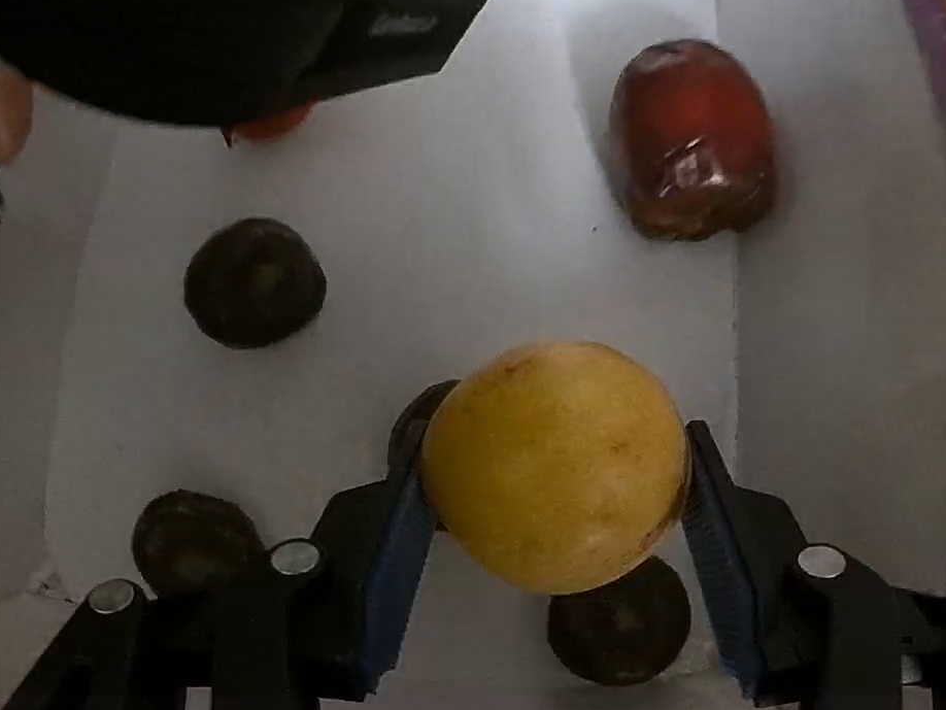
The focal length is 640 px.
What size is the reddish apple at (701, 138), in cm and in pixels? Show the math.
Real size ~ 5.0 cm
Edges: (613, 145), (773, 134)
Apparent size = sqrt((773 - 613)**2 + (145 - 134)**2) = 160 px
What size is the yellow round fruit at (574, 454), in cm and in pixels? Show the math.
Real size ~ 4.1 cm
Edges: (456, 539), (665, 390)
Apparent size = sqrt((665 - 456)**2 + (539 - 390)**2) = 257 px
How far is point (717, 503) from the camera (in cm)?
9.1
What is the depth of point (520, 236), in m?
0.209
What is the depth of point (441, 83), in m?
0.219
